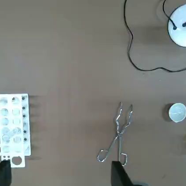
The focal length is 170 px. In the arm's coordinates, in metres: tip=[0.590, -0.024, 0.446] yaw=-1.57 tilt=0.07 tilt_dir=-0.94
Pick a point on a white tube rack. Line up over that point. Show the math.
White tube rack: pixel (14, 124)
Going straight down, the gripper lands at: (64, 111)
Offset right in the image ≈ -0.149 m
Offset up in the image ≈ -0.027 m
Image right, in the arm's axes = (cos(yaw), sin(yaw)) = (cos(-1.57), sin(-1.57)) = (0.001, -1.000)
Image up, in the arm's axes = (-sin(yaw), cos(yaw)) = (1.000, 0.001)
Move = offset right · image right + offset up · image up = -0.149 · (0.001, -1.000) + (-0.027) · (1.000, 0.001) = (-0.027, 0.149) m
Target = tip + move = (0.590, -0.024) + (-0.027, 0.149) = (0.563, 0.125) m
Length of the move = √((-0.027)² + 0.149²) = 0.151 m
Already lined up (within 0.02 m)? 0.151 ≥ 0.02, so no
